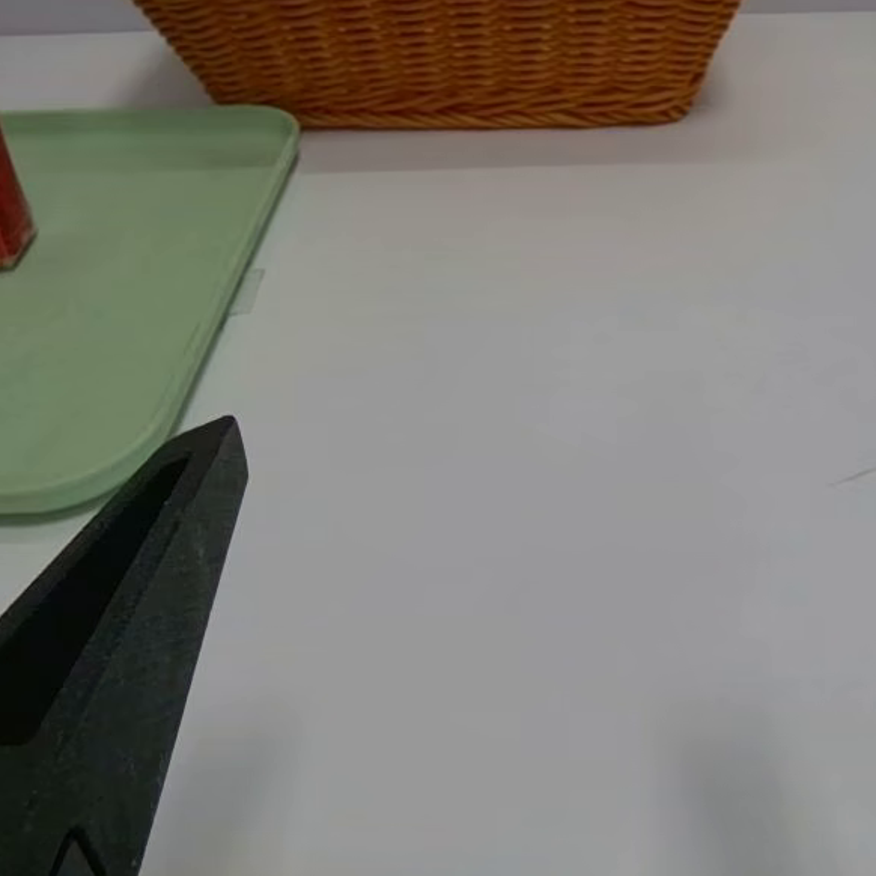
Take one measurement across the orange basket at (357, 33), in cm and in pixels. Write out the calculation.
True span ≈ 24.1 cm
Edges: (163, 34), (721, 34)
Span in the image = 721 - 163 = 558 px
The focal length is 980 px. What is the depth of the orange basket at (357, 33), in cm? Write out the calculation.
Depth = focal length * true span / span in the image = 980 * 24.1 / 558 = 42.3 cm
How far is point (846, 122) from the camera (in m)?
0.453
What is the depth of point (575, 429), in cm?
29.1
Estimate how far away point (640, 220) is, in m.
0.387
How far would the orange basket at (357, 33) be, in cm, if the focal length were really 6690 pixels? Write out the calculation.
Depth = focal length * true span / span in the image = 6690 * 24.1 / 558 = 288.9 cm
